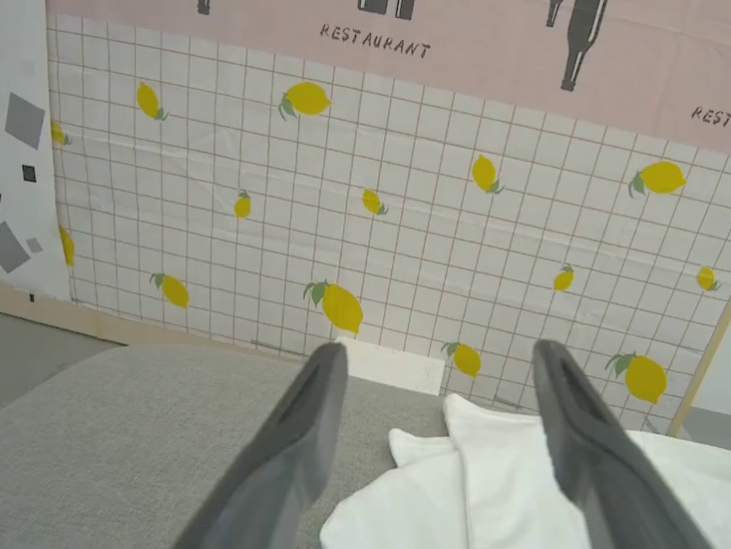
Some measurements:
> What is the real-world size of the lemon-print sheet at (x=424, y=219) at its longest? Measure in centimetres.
127.1
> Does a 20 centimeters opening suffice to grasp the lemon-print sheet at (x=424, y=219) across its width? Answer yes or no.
No.
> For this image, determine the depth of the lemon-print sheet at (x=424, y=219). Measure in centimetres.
87.5
